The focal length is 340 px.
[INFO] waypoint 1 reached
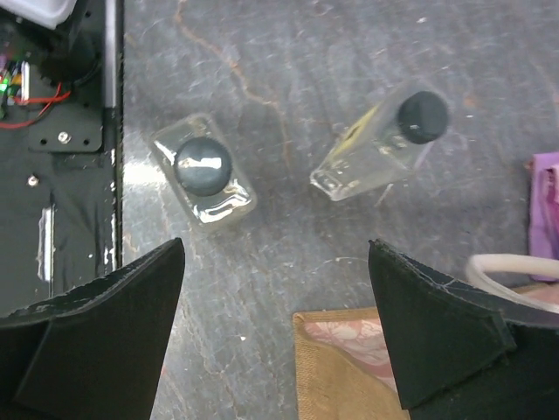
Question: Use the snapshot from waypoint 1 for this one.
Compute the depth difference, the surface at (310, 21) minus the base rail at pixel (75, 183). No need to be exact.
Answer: About 71 mm further away.

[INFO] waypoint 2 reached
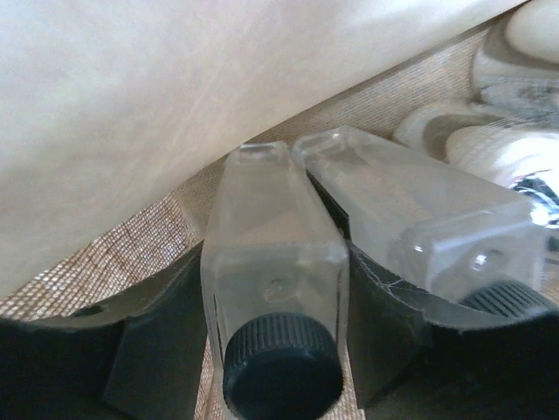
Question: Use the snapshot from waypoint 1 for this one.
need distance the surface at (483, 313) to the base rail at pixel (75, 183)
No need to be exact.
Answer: My estimate is 383 mm.

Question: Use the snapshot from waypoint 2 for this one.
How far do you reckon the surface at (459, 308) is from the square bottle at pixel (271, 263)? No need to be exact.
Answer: Looks like 52 mm.

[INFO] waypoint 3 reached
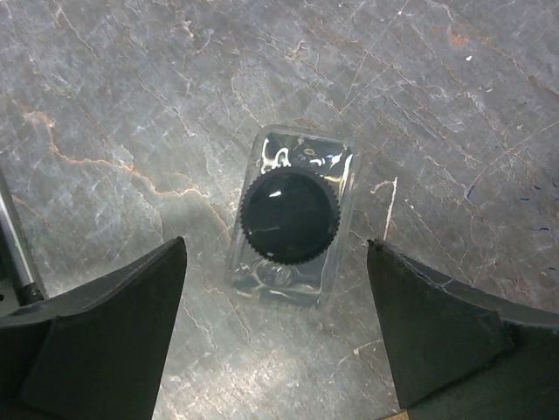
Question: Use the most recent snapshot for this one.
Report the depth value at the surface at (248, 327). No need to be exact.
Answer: It's 293 mm away.

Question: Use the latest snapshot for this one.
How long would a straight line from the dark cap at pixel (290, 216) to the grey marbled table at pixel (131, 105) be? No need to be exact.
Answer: They're about 272 mm apart.

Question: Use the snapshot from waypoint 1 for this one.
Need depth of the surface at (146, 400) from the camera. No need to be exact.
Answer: It's about 108 mm away.

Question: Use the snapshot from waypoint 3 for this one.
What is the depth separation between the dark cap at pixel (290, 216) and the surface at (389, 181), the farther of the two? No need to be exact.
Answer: The surface at (389, 181) sits 172 mm further back.

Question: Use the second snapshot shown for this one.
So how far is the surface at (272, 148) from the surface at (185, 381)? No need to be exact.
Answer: Straight line: 160 mm.

